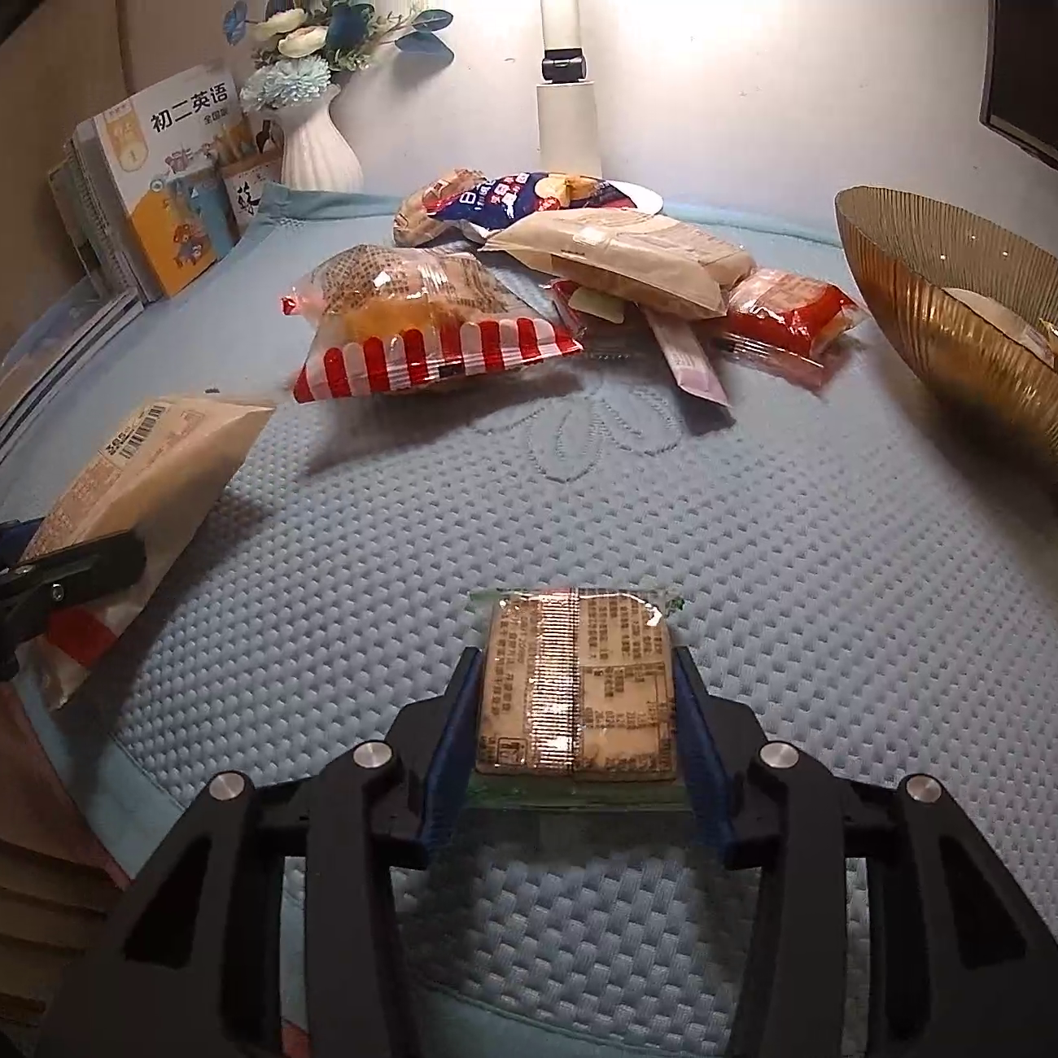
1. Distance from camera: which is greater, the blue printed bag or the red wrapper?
The blue printed bag.
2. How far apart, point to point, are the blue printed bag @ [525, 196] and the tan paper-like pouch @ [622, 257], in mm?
130mm.
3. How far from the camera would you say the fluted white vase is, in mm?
355mm.
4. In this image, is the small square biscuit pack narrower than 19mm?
No.
